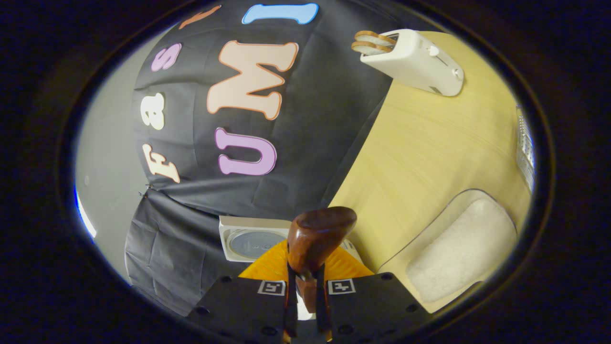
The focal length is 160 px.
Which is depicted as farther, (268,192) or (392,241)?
(268,192)

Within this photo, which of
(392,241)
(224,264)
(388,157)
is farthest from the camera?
(224,264)

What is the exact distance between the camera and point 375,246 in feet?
1.177

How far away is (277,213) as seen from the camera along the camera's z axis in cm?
81.0

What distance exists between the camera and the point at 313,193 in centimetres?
77.3

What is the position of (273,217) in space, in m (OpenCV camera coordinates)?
(-0.183, 0.269, 0.819)

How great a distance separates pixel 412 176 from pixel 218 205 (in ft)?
2.962

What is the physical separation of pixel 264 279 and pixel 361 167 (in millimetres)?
520

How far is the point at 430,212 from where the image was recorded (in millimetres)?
229

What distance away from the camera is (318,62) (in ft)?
1.323

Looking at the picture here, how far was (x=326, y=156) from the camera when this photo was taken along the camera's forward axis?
0.668 metres

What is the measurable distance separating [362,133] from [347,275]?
627 millimetres

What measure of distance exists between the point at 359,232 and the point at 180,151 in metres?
0.898

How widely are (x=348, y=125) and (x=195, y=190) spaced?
88.0cm

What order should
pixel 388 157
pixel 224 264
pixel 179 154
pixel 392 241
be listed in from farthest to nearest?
pixel 224 264
pixel 179 154
pixel 388 157
pixel 392 241

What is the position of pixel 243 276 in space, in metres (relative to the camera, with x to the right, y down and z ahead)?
(-0.040, 0.073, 0.071)

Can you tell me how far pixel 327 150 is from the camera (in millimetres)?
652

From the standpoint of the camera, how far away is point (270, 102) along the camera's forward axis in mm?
513

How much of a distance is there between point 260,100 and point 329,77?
274 millimetres

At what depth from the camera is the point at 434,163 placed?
0.243 m

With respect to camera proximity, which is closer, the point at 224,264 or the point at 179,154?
the point at 179,154

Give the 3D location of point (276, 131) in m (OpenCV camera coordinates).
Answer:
(-0.121, -0.199, 0.592)

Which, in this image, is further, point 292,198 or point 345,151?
point 292,198
